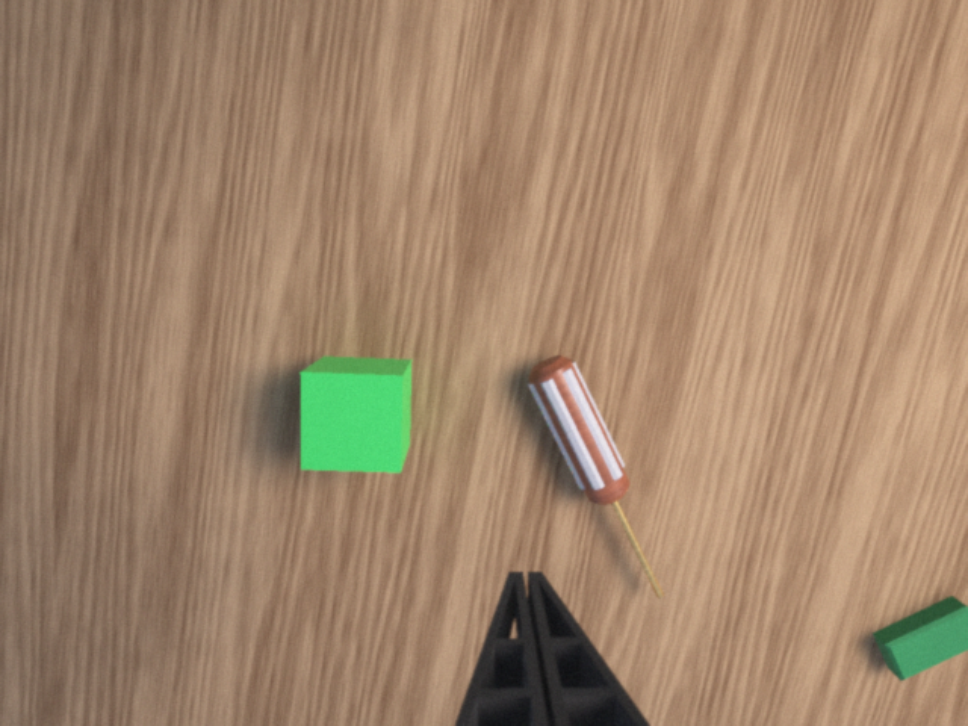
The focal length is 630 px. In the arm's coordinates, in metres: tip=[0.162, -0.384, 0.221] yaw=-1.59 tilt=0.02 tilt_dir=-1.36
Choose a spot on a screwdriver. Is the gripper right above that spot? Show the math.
Screwdriver: at (584, 440)
Where the gripper would land: (495, 414)
Error right in the picture ≈ 0.036 m
Error up in the picture ≈ -0.006 m
Picture right, in the arm's axes = (cos(yaw), sin(yaw)) = (cos(-1.59), sin(-1.59)) = (-0.019, -1.000)
Picture up, in the arm's axes = (-sin(yaw), cos(yaw)) = (1.000, -0.019)
Move = error right · picture right + error up · picture up = 0.036 · (-0.019, -1.000) + (-0.006) · (1.000, -0.019) = (-0.007, -0.036) m
Target = tip + move = (0.162, -0.384) + (-0.007, -0.036) = (0.155, -0.420) m
Length of the move = √((-0.007)² + (-0.036)²) = 0.037 m
Lined up (within 0.02 m)? 0.037 ≥ 0.02, so no
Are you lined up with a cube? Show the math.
Cube: at (356, 415)
Where the gripper would land: (495, 414)
Error right in the picture ≈ -0.055 m
Error up in the picture ≈ 0.010 m
Picture right, in the arm's axes = (cos(yaw), sin(yaw)) = (cos(-1.59), sin(-1.59)) = (-0.019, -1.000)
Picture up, in the arm's axes = (-sin(yaw), cos(yaw)) = (1.000, -0.019)
Move = error right · picture right + error up · picture up = -0.055 · (-0.019, -1.000) + 0.010 · (1.000, -0.019) = (0.011, 0.055) m
Target = tip + move = (0.162, -0.384) + (0.011, 0.055) = (0.173, -0.329) m
Length of the move = √(0.011² + 0.055²) = 0.056 m
Lined up (within 0.02 m)? 0.056 ≥ 0.02, so no
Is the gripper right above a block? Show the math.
Block: at (924, 637)
Where the gripper would land: (495, 414)
Error right in the picture ≈ 0.199 m
Error up in the picture ≈ -0.105 m
Picture right, in the arm's axes = (cos(yaw), sin(yaw)) = (cos(-1.59), sin(-1.59)) = (-0.019, -1.000)
Picture up, in the arm's axes = (-sin(yaw), cos(yaw)) = (1.000, -0.019)
Move = error right · picture right + error up · picture up = 0.199 · (-0.019, -1.000) + (-0.105) · (1.000, -0.019) = (-0.109, -0.197) m
Target = tip + move = (0.162, -0.384) + (-0.109, -0.197) = (0.053, -0.581) m
Length of the move = √((-0.109)² + (-0.197)²) = 0.225 m
Lined up (within 0.02 m)? 0.225 ≥ 0.02, so no
